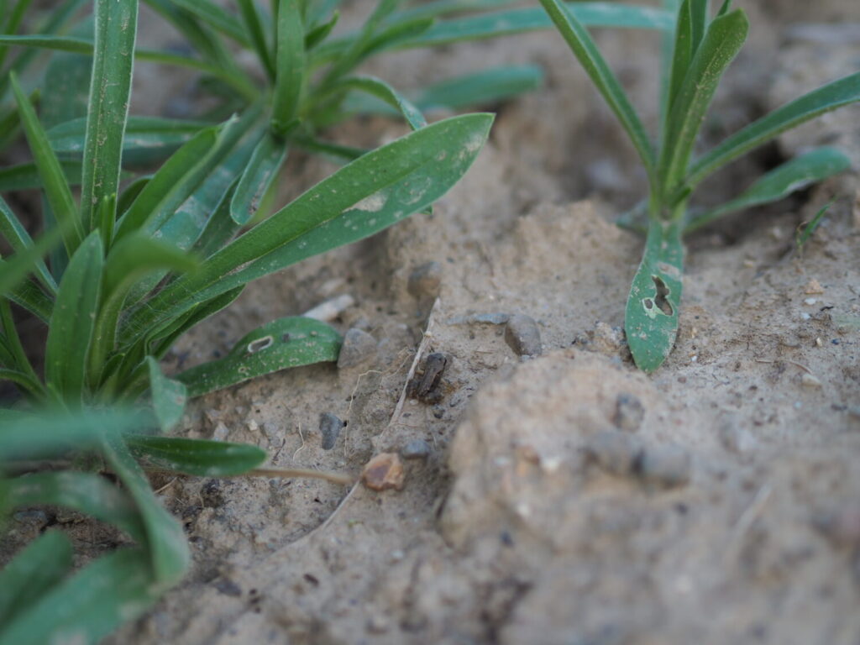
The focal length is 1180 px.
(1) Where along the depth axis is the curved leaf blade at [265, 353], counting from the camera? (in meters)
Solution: Depth: 0.189m.
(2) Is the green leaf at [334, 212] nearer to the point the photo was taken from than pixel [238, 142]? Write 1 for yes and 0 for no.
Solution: 1
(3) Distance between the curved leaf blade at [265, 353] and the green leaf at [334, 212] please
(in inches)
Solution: Roughly 1.0in.
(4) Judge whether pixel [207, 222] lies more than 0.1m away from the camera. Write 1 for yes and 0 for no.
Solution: 1
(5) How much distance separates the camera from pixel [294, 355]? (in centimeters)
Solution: Pixel [294, 355] sits about 18.9cm away.
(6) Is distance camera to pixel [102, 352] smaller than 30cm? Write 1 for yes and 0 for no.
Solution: 1
